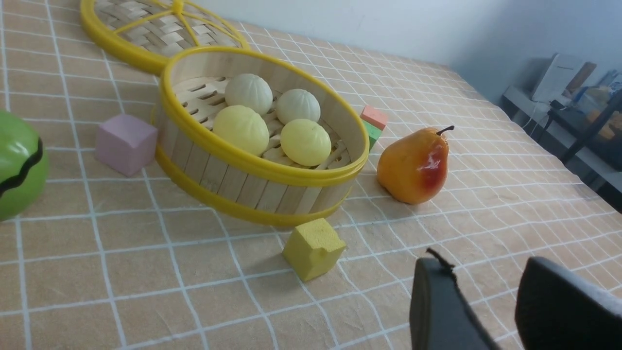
The real-world distance between the point at column 595, row 98 and the point at column 488, row 326 is approximately 1.297 meters.
Between the point at column 528, row 121 and the point at column 372, row 267, the object deeper in the scene is the point at column 528, row 121.
In the real scene, the point at column 272, row 106 and the point at column 372, row 267 are separated by 0.227 meters, point to point.
Comparing the point at column 272, row 106 with the point at column 595, row 98, the nearer to the camera is the point at column 272, row 106.
In camera coordinates, the point at column 604, row 117 has a depth of 1.134 meters.
